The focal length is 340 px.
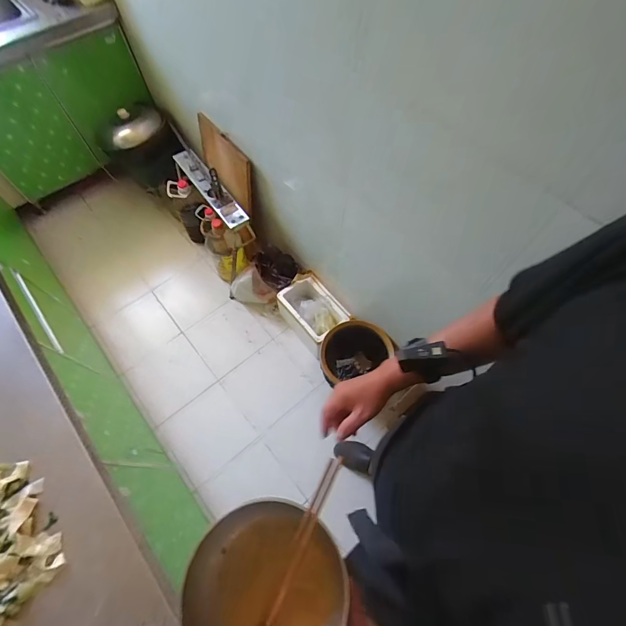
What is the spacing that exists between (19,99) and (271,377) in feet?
5.249

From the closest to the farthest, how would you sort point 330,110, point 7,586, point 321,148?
point 7,586, point 330,110, point 321,148

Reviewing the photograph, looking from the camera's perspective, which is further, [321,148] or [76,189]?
[76,189]

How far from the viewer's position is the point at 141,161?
1797 millimetres

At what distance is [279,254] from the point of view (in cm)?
158.3

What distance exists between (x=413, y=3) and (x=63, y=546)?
1.013 meters

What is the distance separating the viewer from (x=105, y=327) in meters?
1.745

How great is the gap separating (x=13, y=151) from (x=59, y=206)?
0.379 m

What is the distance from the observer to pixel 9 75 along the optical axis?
140.8cm

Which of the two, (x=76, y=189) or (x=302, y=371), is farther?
(x=76, y=189)

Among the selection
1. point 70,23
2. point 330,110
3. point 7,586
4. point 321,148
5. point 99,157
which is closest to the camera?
point 7,586

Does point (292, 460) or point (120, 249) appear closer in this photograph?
point (292, 460)

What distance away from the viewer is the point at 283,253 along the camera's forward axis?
1582 mm

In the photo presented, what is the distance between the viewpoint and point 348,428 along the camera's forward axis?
20.88 inches

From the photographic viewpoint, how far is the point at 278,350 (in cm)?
152.2

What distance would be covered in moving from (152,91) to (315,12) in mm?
1548

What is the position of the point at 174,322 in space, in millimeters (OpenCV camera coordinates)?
(-674, 46, 1672)

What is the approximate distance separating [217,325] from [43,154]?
1.169m

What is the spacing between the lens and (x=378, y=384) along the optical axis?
0.532 meters

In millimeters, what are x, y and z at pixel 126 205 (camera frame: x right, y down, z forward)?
(-1011, -583, 1868)

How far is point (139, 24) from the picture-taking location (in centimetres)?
137.7

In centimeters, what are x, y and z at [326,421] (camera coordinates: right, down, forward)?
(2.1, 17.3, 54.7)

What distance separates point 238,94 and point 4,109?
1.150 metres
